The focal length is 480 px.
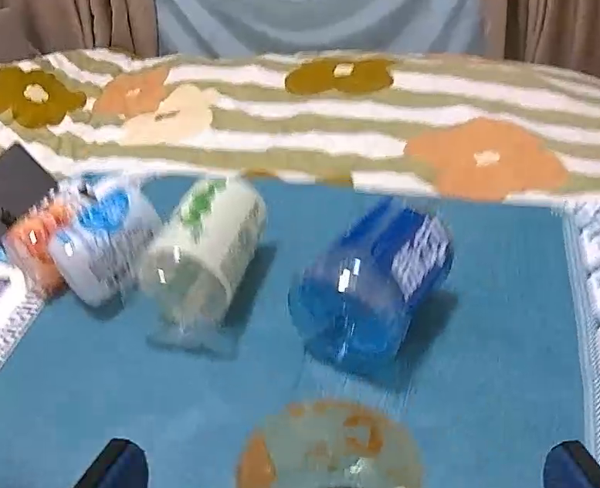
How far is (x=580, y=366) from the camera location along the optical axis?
23.6 cm

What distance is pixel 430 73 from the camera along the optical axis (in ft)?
3.415

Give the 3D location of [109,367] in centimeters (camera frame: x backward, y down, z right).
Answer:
(-28.4, 7.6, -12.6)

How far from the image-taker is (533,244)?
325 mm

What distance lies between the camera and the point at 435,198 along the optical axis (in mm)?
389

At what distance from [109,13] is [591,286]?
5.408ft

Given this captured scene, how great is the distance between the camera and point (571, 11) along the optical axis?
3.645 feet

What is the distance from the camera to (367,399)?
0.243 metres

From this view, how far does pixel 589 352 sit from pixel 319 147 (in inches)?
26.35

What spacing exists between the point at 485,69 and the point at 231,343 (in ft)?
3.473

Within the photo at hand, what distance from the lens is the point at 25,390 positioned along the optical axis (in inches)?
10.86

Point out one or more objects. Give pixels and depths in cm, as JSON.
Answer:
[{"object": "flowered blanket", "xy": [340, 109], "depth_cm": 95.0}]

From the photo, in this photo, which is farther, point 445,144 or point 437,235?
point 445,144

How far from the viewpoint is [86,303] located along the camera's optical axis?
0.321 metres

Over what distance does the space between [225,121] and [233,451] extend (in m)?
0.843

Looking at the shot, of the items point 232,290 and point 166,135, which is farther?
point 166,135

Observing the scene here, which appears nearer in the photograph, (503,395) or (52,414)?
(503,395)

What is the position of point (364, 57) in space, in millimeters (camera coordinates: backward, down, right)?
(-1154, -487, 156)
